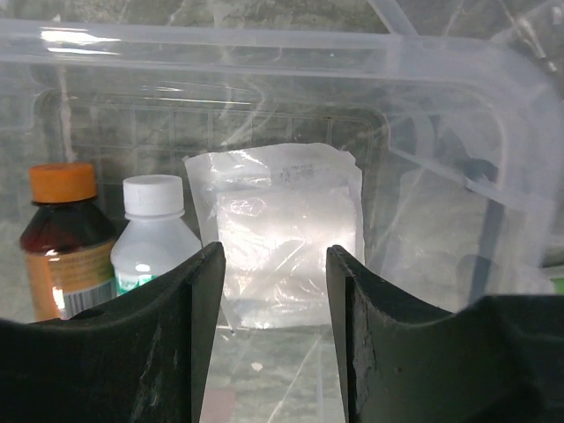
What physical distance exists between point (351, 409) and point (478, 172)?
15.5cm

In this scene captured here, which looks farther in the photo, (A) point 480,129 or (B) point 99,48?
(A) point 480,129

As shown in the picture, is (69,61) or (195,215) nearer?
(69,61)

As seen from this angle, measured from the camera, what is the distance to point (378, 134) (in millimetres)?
191

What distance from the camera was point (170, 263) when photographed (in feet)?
0.563

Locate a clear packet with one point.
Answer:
(286, 228)

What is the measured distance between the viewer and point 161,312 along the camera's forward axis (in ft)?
0.261

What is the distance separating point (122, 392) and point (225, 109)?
6.15 inches

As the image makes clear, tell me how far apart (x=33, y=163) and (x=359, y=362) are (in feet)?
0.716

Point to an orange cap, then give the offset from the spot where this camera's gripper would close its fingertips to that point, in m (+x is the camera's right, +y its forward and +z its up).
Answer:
[63, 183], offset (-0.108, 0.020, 0.029)

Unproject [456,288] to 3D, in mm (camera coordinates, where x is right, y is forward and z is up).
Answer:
(104, 213, -49)

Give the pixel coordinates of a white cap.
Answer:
(153, 196)

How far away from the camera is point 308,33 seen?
70 mm

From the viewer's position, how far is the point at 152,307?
0.268 ft

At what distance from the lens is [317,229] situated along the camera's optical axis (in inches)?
7.52

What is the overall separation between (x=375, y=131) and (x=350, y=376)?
13.6 centimetres

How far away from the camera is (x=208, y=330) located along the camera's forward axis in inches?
4.70

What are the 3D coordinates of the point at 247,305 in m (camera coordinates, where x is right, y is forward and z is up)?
(-0.024, 0.205, -0.057)

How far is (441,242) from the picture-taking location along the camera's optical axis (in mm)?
206
